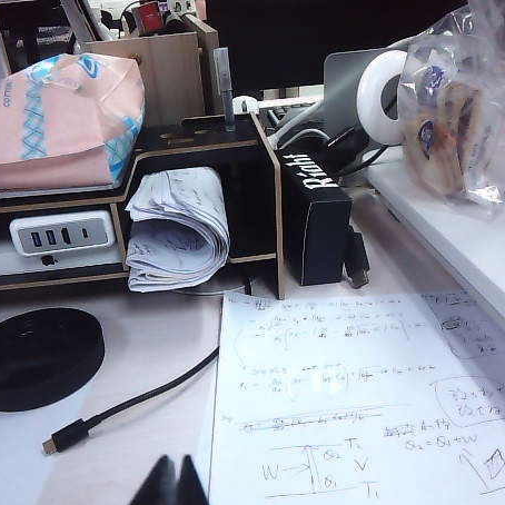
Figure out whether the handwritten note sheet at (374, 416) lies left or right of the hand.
Right
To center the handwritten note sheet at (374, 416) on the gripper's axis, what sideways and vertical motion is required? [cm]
Right: 9.5 centimetres; down: 15.7 centimetres
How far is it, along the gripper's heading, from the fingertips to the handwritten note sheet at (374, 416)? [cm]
Approximately 15.4 centimetres
